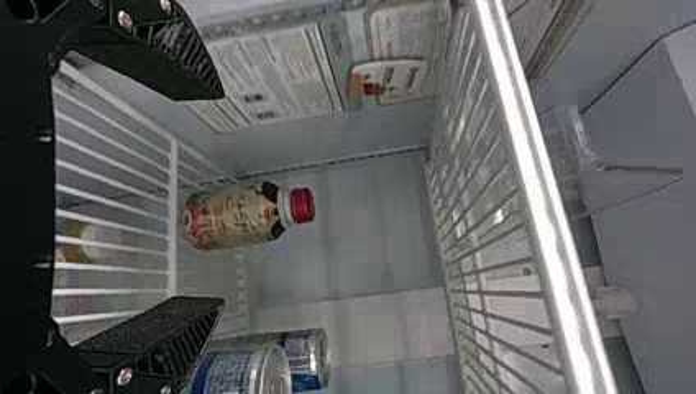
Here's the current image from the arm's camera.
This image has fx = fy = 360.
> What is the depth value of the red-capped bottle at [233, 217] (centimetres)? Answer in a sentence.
The z-distance from the camera to the red-capped bottle at [233, 217] is 35.3 cm.
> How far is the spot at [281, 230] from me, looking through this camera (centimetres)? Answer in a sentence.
The distance from the camera to the spot at [281, 230] is 37.0 cm.
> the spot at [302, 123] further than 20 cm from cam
yes
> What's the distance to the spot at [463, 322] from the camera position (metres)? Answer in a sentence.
The spot at [463, 322] lies at roughly 0.402 m from the camera.
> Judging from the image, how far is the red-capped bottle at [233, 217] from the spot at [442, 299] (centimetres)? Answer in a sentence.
The direct distance between the red-capped bottle at [233, 217] and the spot at [442, 299] works out to 28.1 cm.
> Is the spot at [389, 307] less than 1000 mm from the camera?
yes
